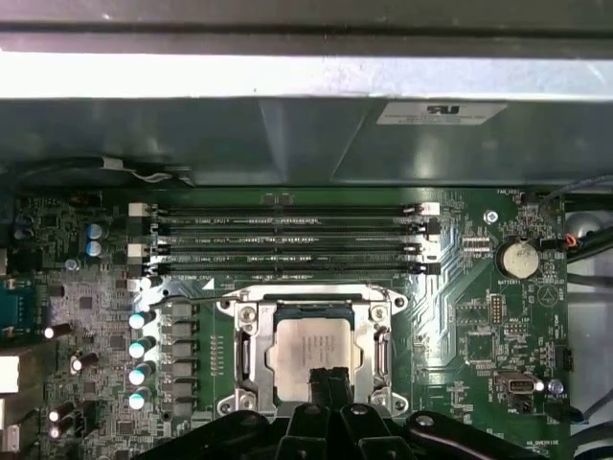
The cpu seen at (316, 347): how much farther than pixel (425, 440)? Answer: Around 9.5 centimeters.
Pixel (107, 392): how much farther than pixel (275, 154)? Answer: Around 5.8 centimeters.
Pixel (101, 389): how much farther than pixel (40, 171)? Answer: Around 5.8 centimeters.
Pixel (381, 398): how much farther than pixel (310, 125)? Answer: Around 9.1 centimeters.
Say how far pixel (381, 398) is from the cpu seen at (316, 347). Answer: Around 4.5 centimeters.
